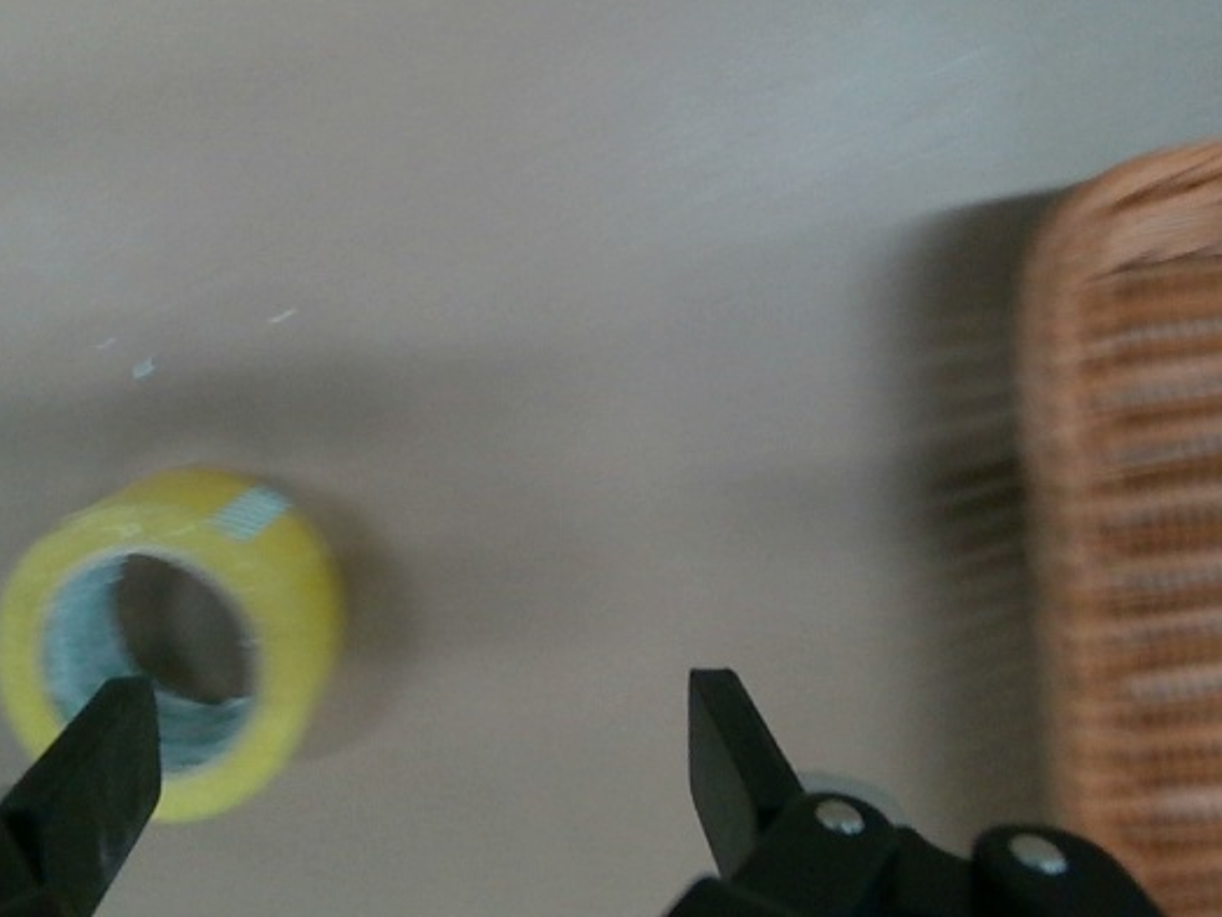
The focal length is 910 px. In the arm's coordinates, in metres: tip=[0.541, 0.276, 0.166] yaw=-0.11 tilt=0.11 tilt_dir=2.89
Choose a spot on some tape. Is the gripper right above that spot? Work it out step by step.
Tape: at (215, 526)
Where the gripper would land: (494, 492)
Offset right in the image ≈ -0.080 m
Offset up in the image ≈ 0.000 m
Image right, in the arm's axes = (cos(yaw), sin(yaw)) = (cos(-0.11), sin(-0.11)) = (0.994, -0.110)
Image up, in the arm's axes = (-sin(yaw), cos(yaw)) = (0.110, 0.994)
Move = offset right × image right + offset up × image up = -0.080 × (0.994, -0.110) + 0.000 × (0.110, 0.994) = (-0.080, 0.009) m
Target = tip + move = (0.541, 0.276) + (-0.080, 0.009) = (0.461, 0.285) m
Distance to move = √((-0.080)² + 0.009²) = 0.081 m
Lined up (within 0.02 m)? 0.081 ≥ 0.02, so no
